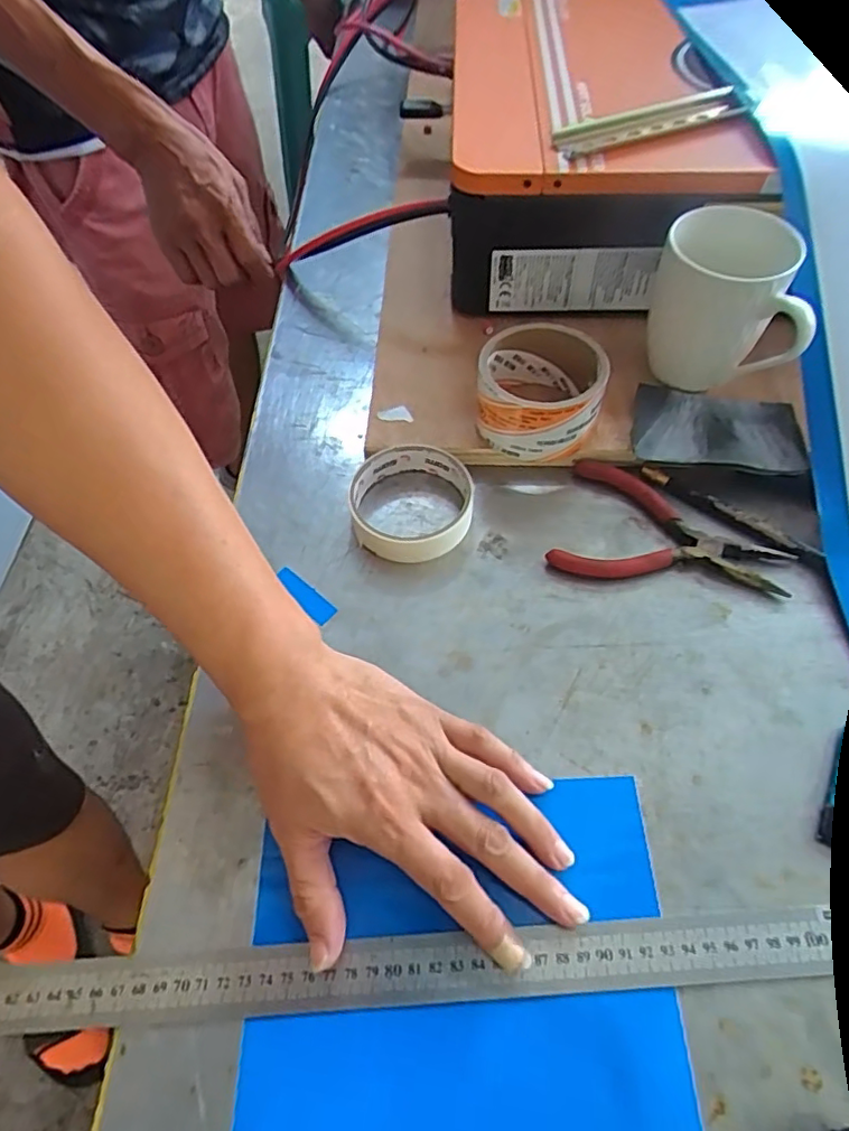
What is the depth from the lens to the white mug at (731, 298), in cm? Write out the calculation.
Edges: (710, 205), (710, 391)
Real size across the line of sight ≈ 12.8 cm
Apparent size = 391 - 205 = 186 px
Focal length ≈ 640 px
Depth = focal length * real size / apparent size = 640 * 12.8 / 186 = 44.0 cm
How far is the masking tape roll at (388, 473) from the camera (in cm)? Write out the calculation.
Edges: (348, 504), (474, 504)
Real size across the line of sight ≈ 8.6 cm
Apparent size = 474 - 348 = 126 px
Depth = focal length * real size / apparent size = 640 * 8.6 / 126 = 43.7 cm
